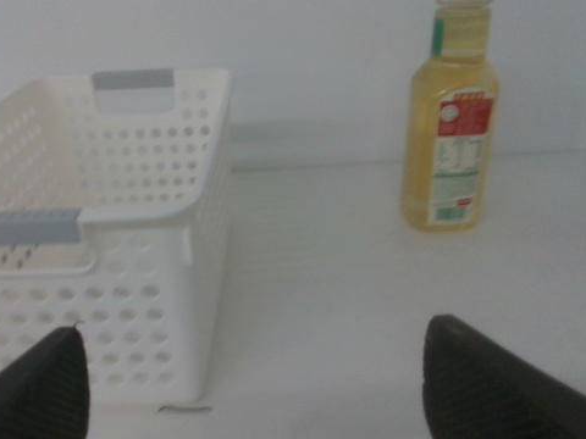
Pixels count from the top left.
**Question:** lateral offset of the basket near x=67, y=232 from the gripper fingers, in centimetres?
**Answer:** Left by 8.1 centimeters.

**Question:** how far ahead of the gripper tips is the basket along its axis
I need it in centimetres.
**Answer:** 13.2 centimeters.

